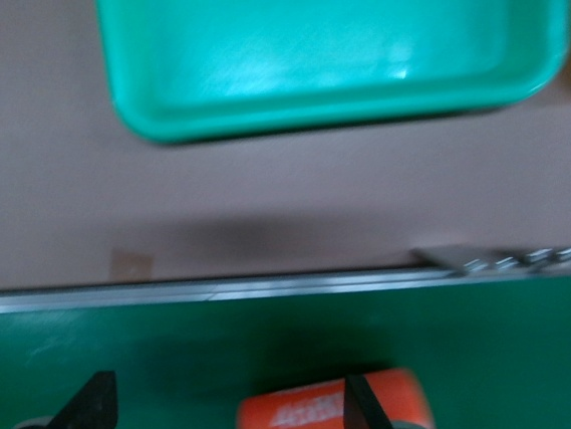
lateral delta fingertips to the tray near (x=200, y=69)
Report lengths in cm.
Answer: Best guess: 2.5 centimetres left.
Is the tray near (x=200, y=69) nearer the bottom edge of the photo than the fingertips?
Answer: No.
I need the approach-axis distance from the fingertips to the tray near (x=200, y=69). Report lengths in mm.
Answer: Something like 97 millimetres.
